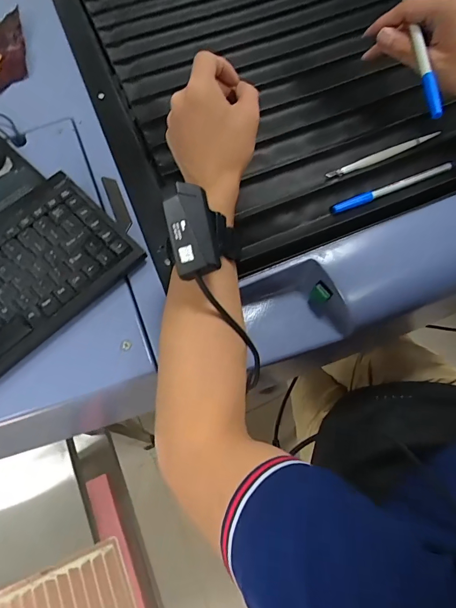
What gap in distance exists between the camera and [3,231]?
0.386 metres

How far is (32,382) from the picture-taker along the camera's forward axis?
338 mm

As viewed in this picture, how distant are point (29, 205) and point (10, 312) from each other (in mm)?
126

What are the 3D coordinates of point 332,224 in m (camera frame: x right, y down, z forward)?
(0.112, -0.085, 0.403)

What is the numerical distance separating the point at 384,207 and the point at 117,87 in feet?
1.272

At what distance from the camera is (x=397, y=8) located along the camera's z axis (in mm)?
367

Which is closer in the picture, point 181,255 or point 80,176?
point 181,255

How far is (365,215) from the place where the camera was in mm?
402

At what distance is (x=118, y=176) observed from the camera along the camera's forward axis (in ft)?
1.441

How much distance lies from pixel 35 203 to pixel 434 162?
0.451m

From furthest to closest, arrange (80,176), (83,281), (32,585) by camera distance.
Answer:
1. (32,585)
2. (80,176)
3. (83,281)

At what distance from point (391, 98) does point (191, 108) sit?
28.5 centimetres

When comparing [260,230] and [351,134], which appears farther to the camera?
[351,134]

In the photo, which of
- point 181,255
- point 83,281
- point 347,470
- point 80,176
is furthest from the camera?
point 80,176

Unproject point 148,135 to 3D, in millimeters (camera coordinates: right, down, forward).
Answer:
(-100, -212, 473)

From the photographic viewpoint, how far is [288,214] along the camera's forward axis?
0.413m

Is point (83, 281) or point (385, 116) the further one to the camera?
point (385, 116)

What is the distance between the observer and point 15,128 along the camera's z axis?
1.585 ft

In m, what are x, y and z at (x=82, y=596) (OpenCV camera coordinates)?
(-0.199, 0.400, 0.513)

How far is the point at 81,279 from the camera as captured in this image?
0.360m

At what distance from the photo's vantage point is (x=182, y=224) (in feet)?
0.908

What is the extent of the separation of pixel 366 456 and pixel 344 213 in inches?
10.57
